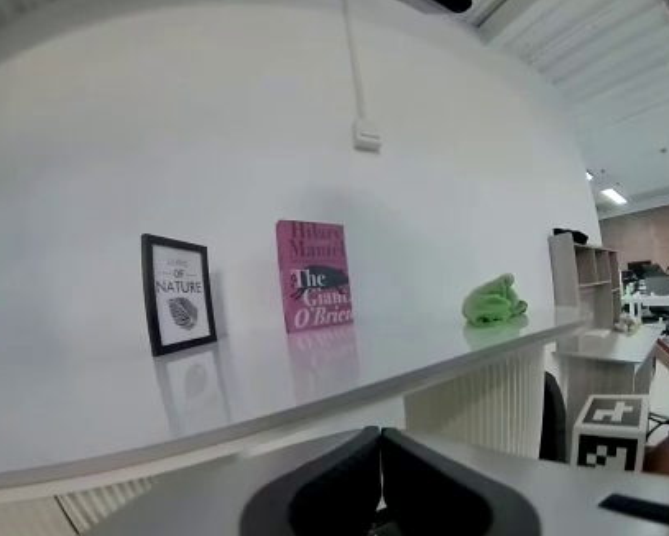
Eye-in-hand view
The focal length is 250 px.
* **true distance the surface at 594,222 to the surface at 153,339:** 2404mm.
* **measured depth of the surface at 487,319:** 284mm.
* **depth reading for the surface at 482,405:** 280mm.
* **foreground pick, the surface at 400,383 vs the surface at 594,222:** The surface at 400,383.
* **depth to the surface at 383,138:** 794mm.
